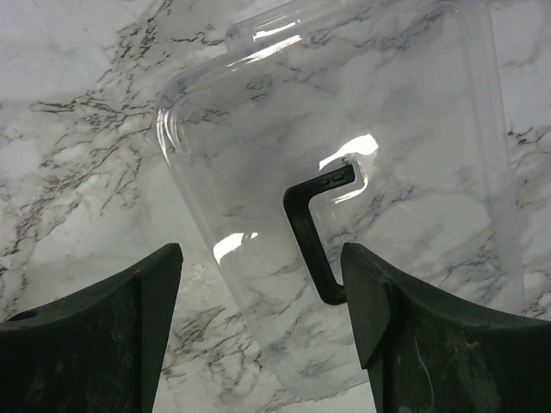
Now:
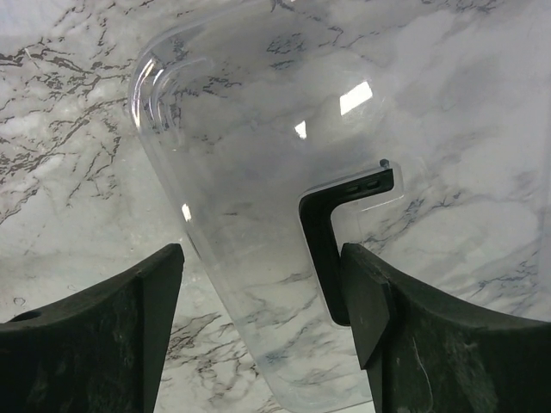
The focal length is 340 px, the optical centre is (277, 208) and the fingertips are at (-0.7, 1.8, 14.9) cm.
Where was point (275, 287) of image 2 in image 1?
[269, 279]
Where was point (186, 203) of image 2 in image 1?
[197, 206]
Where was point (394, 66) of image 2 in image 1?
[342, 92]
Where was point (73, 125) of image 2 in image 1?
[107, 151]
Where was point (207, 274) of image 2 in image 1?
[213, 268]
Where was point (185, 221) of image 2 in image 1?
[197, 221]
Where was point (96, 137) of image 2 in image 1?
[124, 159]
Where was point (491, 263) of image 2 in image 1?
[453, 249]
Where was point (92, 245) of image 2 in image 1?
[119, 248]
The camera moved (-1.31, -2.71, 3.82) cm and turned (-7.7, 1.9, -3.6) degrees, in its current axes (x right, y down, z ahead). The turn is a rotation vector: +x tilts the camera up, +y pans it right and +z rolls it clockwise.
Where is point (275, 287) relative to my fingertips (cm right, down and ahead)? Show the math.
Same point in image 1: (269, 279)
Lens distortion: small
Corrected for the turn = (269, 279) rotated by (7.7, -1.9, 3.6) degrees = (255, 231)
Parallax in y = 231 - 287 = -56 px
Pixels from centre = 231 - 208 = 23 px
Depth = (focal length × move down - pixels from centre × move ahead) / parallax = (340 × (-2.71) - 23 × 3.82) / (-56) = (-921.4 - 87.86) / (-56) = -1009.26 / (-56) = 18.0 cm
Right of the camera = (x - centre x) × depth / focal length = (275 - 277) × 18.0 / 340 = -0.1 cm
Down from the camera = (y - centre y) × depth / focal length = (287 - 208) × 18.0 / 340 = 4.2 cm
Offset = (right, down, depth) - fingertips = (-0.1, 4.2, 18.0) - (-0.7, 1.8, 14.9) = (0.6, 2.4, 3.1) cm
Between the fingers? no
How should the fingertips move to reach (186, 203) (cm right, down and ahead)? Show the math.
Same point in image 1: (197, 206)
Lens distortion: small
Corrected for the turn = (197, 206) rotated by (7.7, -1.9, 3.6) degrees = (186, 154)
Parallax in y = 154 - 203 = -49 px
Pixels from centre = 154 - 208 = -54 px
Depth = (focal length × move down - pixels from centre × move ahead) / parallax = (340 × (-2.71) - (-54) × 3.82) / (-49) = (-921.4 - (-206.28)) / (-49) = -715.12 / (-49) = 14.6 cm
Right of the camera = (x - centre x) × depth / focal length = (186 - 277) × 14.6 / 340 = -3.9 cm
Down from the camera = (y - centre y) × depth / focal length = (203 - 208) × 14.6 / 340 = -0.2 cm
Offset = (right, down, depth) - fingertips = (-3.9, -0.2, 14.6) - (-0.7, 1.8, 14.9) = (-3.2, -2.0, -0.3) cm
Between the fingers? maybe
